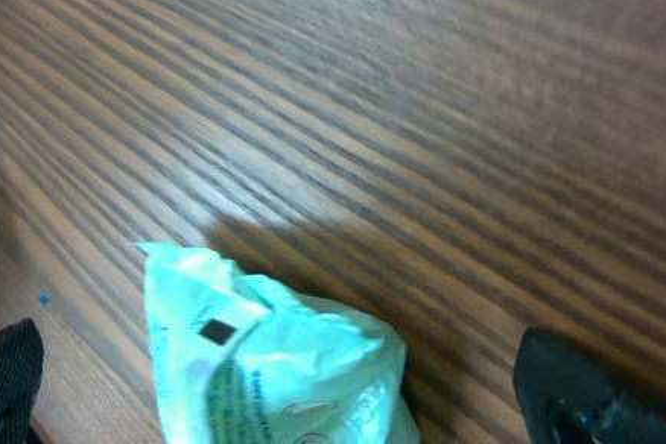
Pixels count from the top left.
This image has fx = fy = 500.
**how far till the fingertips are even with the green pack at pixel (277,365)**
0.6 centimetres

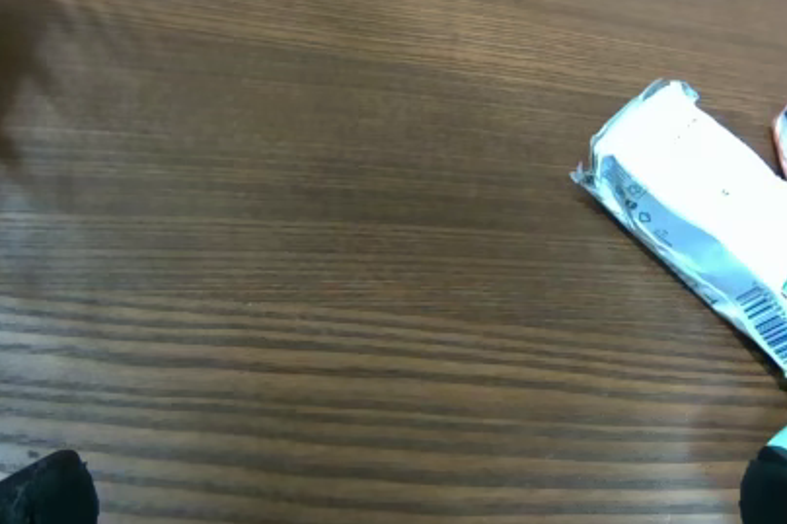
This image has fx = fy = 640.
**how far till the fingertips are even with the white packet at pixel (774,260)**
14.2 centimetres

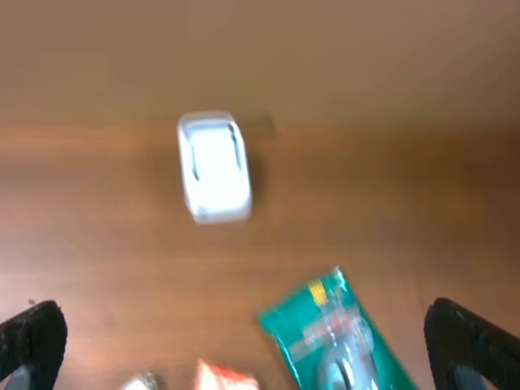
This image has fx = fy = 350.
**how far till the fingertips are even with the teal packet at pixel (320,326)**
27.3 centimetres

